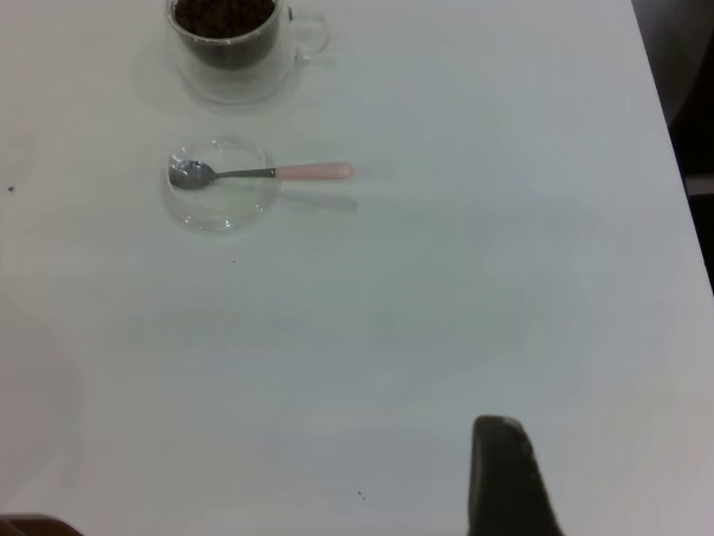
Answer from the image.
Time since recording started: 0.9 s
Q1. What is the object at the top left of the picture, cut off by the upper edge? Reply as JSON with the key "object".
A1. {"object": "clear glass cup with dark brown contents"}

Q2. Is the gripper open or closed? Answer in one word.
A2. Open

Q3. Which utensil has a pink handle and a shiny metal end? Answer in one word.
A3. Spoon

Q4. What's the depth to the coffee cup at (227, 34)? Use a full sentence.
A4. From the lens, the coffee cup at (227, 34) is about 550 mm away.

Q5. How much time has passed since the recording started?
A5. 0.9 seconds

